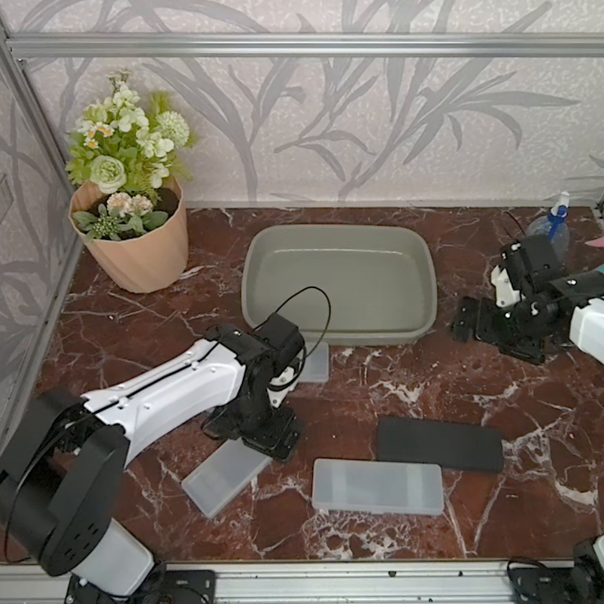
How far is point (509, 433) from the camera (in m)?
0.91
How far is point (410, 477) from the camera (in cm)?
84.3
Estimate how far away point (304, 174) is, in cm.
121.6
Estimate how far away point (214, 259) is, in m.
1.15
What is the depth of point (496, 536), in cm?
81.0
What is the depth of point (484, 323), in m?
0.79
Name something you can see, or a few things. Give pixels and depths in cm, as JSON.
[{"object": "artificial green white flowers", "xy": [124, 150], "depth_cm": 91.9}]
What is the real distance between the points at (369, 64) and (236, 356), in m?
0.64
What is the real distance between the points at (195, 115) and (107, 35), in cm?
21.1
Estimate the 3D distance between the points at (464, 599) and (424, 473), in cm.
16.8
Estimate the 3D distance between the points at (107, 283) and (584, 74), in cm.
100.2
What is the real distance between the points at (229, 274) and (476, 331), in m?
0.53
